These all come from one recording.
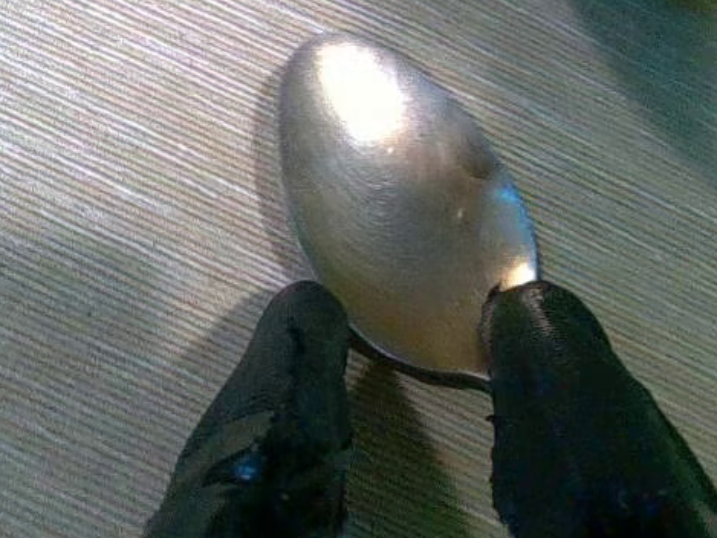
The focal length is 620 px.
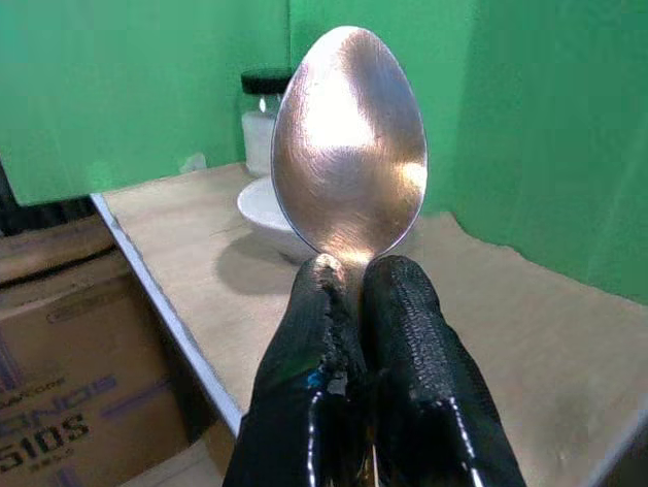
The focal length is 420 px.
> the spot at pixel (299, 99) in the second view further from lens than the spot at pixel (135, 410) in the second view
Nope
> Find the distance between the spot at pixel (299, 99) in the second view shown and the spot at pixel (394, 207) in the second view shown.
About 3.8 centimetres apart.
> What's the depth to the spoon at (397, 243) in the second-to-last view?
The spoon at (397, 243) in the second-to-last view sits about 11.1 centimetres away.
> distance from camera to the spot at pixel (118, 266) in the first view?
It's about 10.5 centimetres away.
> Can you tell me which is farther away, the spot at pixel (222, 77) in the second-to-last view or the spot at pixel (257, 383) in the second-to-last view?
The spot at pixel (222, 77) in the second-to-last view sits farther back.
